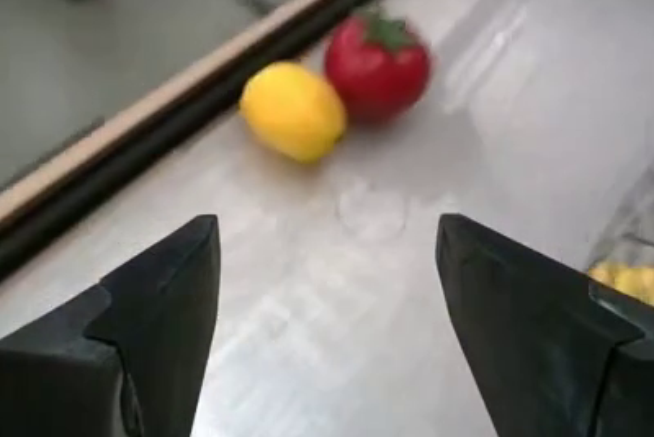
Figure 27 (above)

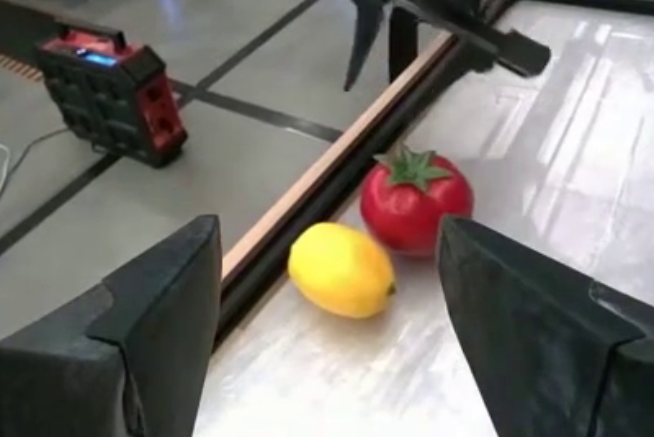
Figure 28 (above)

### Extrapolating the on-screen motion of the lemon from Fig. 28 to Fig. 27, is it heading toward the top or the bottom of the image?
The top.

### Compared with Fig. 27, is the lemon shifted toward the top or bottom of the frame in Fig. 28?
Bottom.

